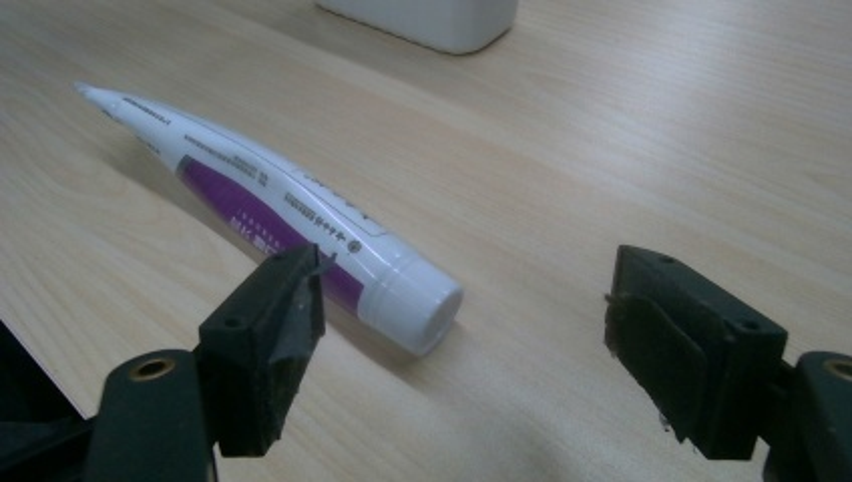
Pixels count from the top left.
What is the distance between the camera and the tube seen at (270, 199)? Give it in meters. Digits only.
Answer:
0.160
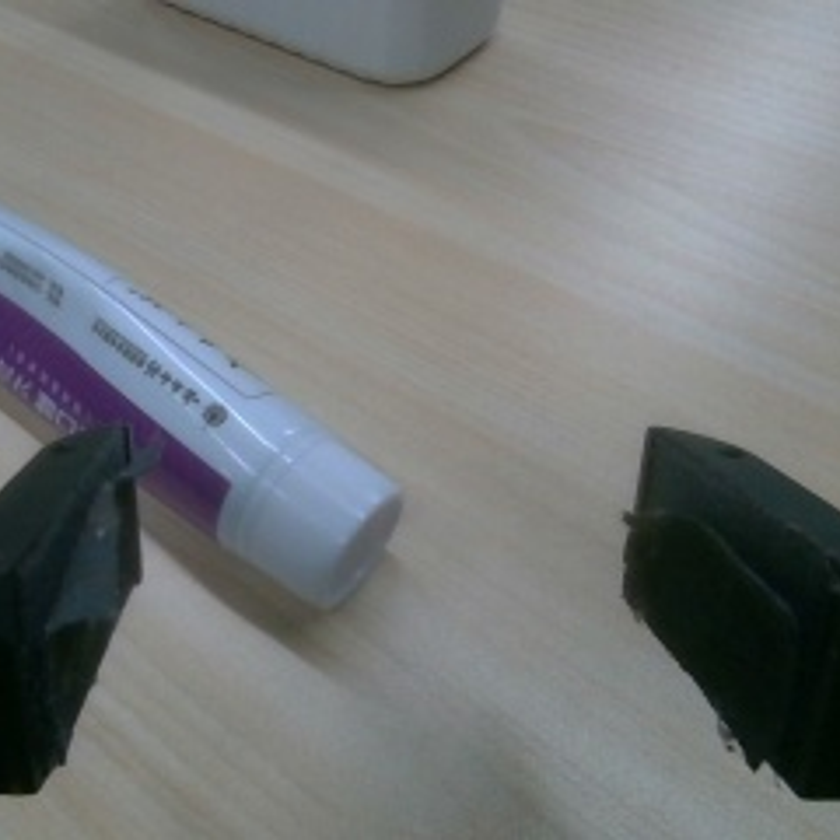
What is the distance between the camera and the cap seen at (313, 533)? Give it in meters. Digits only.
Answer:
0.131
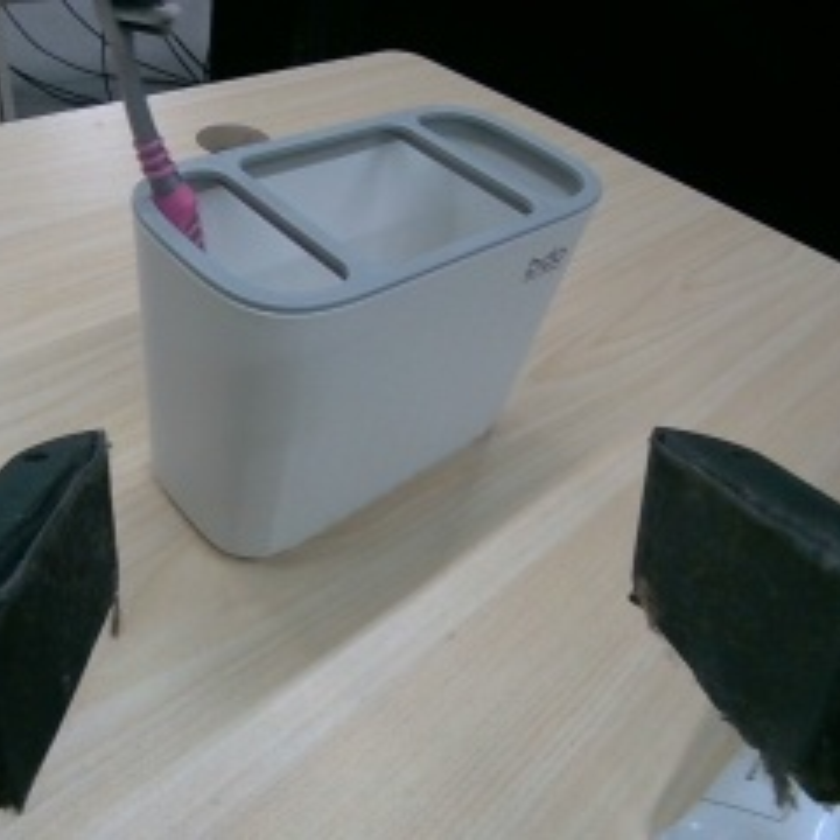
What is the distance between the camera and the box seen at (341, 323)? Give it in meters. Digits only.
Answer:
0.191
